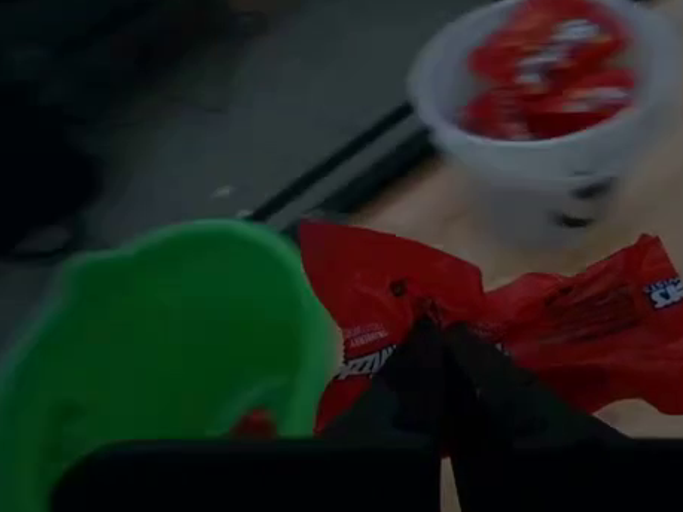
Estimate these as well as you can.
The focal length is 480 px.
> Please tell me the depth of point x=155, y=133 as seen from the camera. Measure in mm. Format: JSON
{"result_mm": 2205}
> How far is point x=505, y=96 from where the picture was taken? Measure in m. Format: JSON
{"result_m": 0.30}
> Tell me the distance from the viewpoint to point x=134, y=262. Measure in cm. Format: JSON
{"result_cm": 26}
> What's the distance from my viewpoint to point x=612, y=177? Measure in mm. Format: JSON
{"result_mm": 271}
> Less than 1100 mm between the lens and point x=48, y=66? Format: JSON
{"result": false}
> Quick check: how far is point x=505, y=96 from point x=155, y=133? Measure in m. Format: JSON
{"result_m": 2.15}
